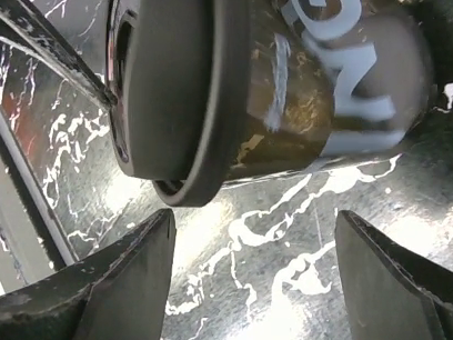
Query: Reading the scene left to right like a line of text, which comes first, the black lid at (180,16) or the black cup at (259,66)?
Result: The black lid.
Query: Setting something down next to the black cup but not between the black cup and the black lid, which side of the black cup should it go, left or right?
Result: Right.
